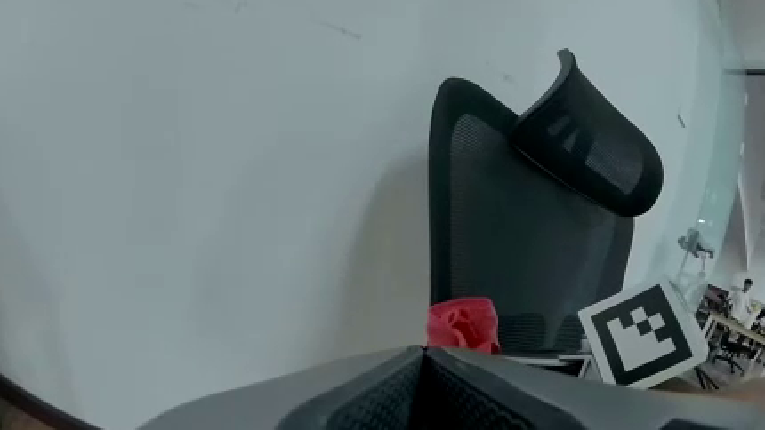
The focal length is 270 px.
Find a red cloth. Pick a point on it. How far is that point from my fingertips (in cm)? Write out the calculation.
Where the fingertips would meet: pixel (440, 338), depth ≈ 11.0 cm
Red cloth: pixel (465, 324), depth ≈ 24.5 cm
Ahead = object depth - fingertip depth = 24.5 - 11.0 = 13.5 cm
Right of the fingertips ≈ 3.3 cm
Down from the fingertips ≈ 5.2 cm
Distance = √(ahead² + right² + down²) = √(13.5² + 3.3² + 5.2²) = 14.8 cm
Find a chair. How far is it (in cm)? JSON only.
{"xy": [538, 224], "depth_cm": 37.8}
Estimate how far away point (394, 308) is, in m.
0.434
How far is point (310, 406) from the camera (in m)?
0.061
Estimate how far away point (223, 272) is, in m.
0.326
